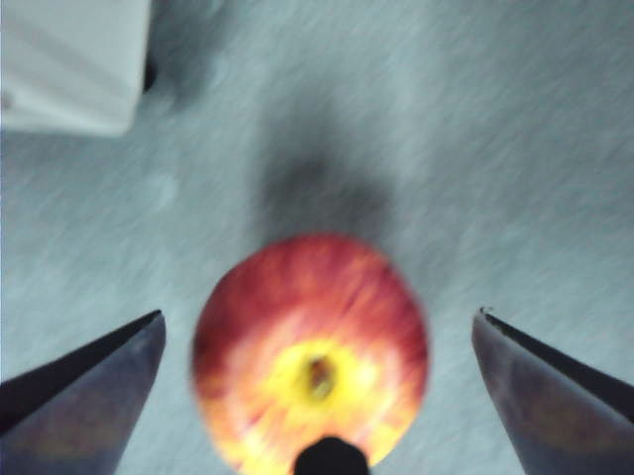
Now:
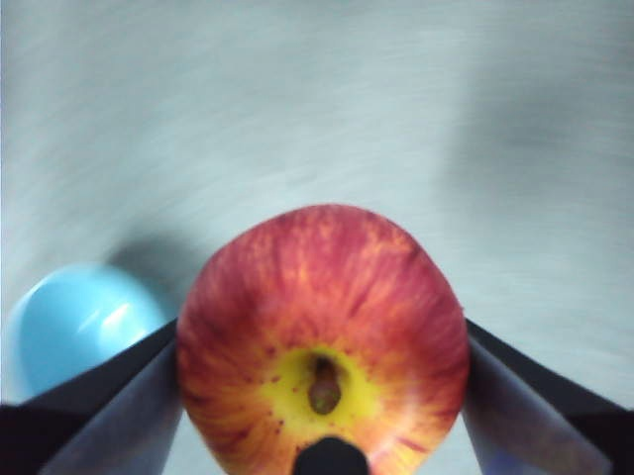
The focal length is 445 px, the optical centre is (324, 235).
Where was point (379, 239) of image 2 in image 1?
moved
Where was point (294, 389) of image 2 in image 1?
moved
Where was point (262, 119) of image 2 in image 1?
out of view
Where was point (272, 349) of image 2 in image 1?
moved
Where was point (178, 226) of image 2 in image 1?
out of view
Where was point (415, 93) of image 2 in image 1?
[133, 277]
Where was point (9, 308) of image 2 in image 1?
out of view
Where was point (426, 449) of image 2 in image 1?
moved
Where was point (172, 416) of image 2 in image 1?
on the gripper
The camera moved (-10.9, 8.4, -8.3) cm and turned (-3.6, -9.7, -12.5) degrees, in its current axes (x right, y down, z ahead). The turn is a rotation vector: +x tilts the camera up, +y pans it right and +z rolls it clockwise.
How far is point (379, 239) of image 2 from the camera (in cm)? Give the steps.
Match in image 1: it moved, so can't triangulate
Depth: about 9.3 cm
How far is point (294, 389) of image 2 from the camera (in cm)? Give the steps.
Match in image 1: it moved, so can't triangulate
Depth: about 9.2 cm
